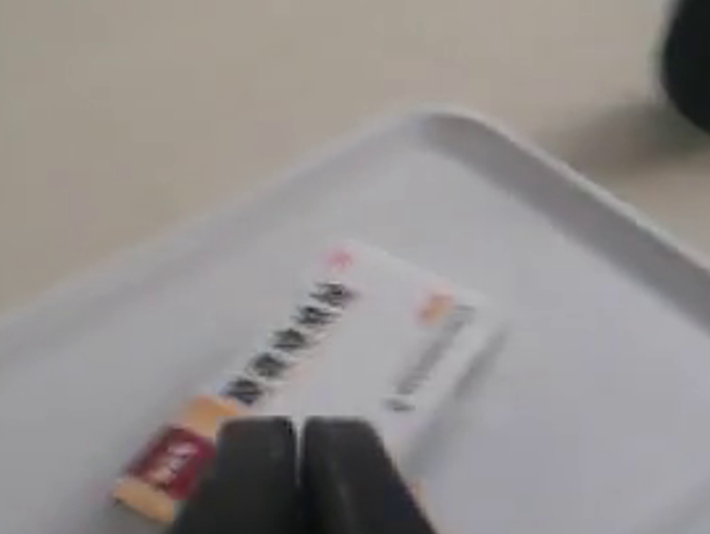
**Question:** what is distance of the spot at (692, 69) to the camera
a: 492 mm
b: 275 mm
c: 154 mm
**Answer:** a

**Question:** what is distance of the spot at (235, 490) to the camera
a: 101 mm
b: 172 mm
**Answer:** a

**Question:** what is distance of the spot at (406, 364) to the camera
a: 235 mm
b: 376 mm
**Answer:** b

